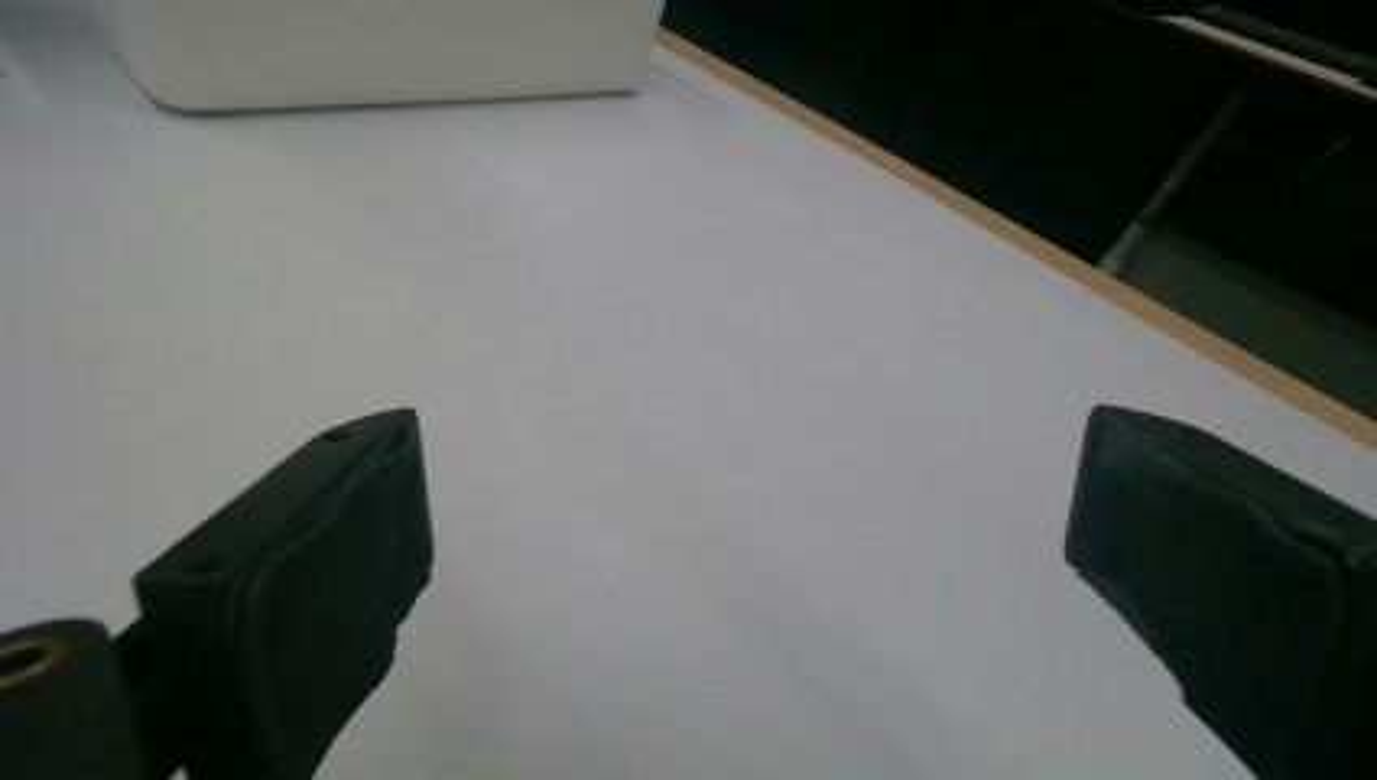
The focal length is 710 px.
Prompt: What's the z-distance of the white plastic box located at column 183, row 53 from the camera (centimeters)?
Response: 27.5 centimeters

